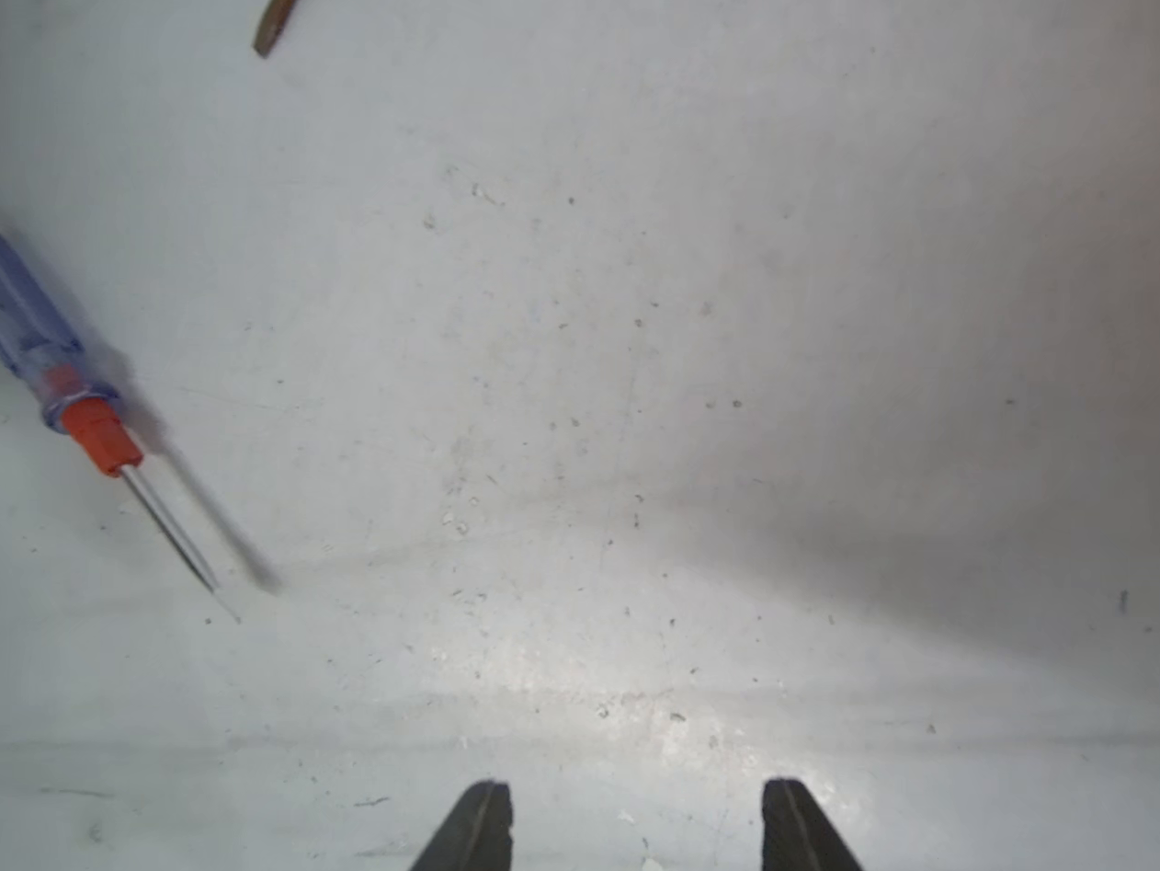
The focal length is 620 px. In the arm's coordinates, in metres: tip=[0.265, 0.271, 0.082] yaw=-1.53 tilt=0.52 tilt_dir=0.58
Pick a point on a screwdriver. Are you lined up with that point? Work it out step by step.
Screwdriver: at (30, 338)
Spot straight below the gripper: (713, 673)
Gap right in the image ≈ -0.217 m
Gap up in the image ≈ 0.085 m
Image right, in the arm's axes = (cos(yaw), sin(yaw)) = (cos(-1.53), sin(-1.53)) = (0.041, -0.999)
Image up, in the arm's axes = (-sin(yaw), cos(yaw)) = (0.999, 0.041)
Move = gap right × image right + gap up × image up = -0.217 × (0.041, -0.999) + 0.085 × (0.999, 0.041) = (0.076, 0.220) m
New position = tip + move = (0.265, 0.271) + (0.076, 0.220) = (0.341, 0.491) m
Distance to move = √(0.076² + 0.220²) = 0.233 m
Lined up (within 0.02 m)? 0.233 ≥ 0.02, so no
